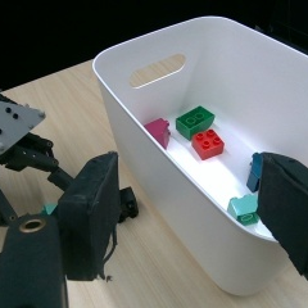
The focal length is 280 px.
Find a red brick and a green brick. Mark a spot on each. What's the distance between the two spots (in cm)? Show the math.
Red brick: pixel (207, 144), depth ≈ 36.7 cm
Green brick: pixel (195, 119), depth ≈ 39.6 cm
Gap across the image ≈ 3.7 cm
Depth gap = 39.6 - 36.7 = 2.9 cm
Straight-line distance = √(gap across the image² + depth gap²) = √(3.7² + 2.9²) = 4.7 cm
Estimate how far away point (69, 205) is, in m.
0.07
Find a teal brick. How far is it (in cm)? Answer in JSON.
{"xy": [243, 207], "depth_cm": 29.1}
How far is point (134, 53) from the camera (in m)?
0.31
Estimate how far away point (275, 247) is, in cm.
15.8
